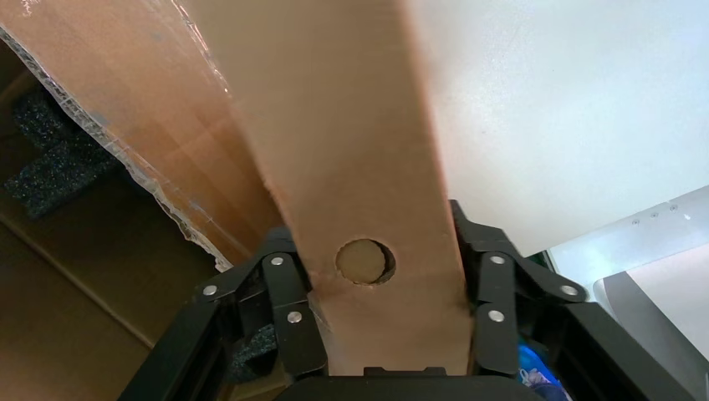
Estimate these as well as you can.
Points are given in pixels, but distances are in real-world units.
**How far is the point at <5, 167> away from the point at <578, 58>? Reply in plain English.**
Best guess: 44.8cm.

**How far is the point at <518, 158> away from the point at <542, 236>? Reply in plain English.**
Best guess: 9.4cm.

**How far is the point at <26, 292> away from the point at <573, 216>? Reply in plain English.**
Best guess: 48.8cm.

**So how far away from us is the point at <26, 292> in this picture? Reply in plain English.**
Close to 29.5cm.

**Depth estimate for the point at <542, 236>, please. Reply in plain English.**
Estimated at 36.8cm.

**What distance separates the point at <518, 158> from the camera? Reply in plain English.**
32.7cm from the camera.

**Is the point at <5, 167> less than 13cm out from the lens?**
no

**Could you estimate how far the point at <573, 216> is from the camera? Reply in plain English.**
35.1cm or so.

